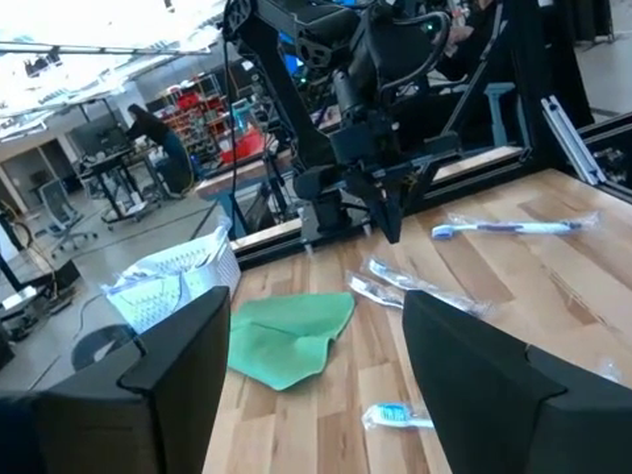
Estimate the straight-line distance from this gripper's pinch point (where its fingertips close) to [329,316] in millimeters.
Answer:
440

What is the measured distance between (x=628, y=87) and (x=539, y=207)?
3608 millimetres

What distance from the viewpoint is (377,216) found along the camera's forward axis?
19.42 inches

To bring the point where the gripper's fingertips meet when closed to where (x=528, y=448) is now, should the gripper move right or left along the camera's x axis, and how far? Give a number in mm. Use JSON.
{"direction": "right", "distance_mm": 30}

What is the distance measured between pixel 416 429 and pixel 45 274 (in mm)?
4231

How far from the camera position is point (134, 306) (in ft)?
2.129

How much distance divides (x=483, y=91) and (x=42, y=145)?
5.421 m

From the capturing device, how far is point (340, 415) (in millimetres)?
394

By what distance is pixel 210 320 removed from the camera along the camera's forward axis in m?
0.083

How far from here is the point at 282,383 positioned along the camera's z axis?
447 mm

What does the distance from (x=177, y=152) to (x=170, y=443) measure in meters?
5.511

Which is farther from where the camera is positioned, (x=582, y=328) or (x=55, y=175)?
(x=55, y=175)

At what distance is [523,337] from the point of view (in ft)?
1.326

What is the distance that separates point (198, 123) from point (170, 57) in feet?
2.718

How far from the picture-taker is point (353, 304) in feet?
1.803

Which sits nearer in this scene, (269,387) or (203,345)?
(203,345)

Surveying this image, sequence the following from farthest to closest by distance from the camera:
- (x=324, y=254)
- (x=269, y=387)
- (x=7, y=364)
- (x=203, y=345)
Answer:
1. (x=7, y=364)
2. (x=324, y=254)
3. (x=269, y=387)
4. (x=203, y=345)

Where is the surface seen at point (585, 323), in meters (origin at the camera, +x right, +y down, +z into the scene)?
(0.239, 0.077, 0.396)

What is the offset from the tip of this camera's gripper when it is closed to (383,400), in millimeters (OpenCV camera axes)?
(59, 129, 281)

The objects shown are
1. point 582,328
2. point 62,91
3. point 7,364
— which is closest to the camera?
point 582,328

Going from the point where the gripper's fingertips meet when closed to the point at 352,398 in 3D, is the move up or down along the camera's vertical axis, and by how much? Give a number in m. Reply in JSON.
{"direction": "down", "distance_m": 0.134}

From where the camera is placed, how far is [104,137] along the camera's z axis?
16.304 feet

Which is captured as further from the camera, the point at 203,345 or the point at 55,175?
the point at 55,175

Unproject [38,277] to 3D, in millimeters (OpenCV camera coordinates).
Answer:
(-2541, 368, 3692)

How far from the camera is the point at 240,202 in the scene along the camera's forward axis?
6.434 ft

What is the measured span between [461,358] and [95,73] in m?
5.673

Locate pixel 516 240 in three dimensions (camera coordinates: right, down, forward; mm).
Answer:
(253, 4, 560)
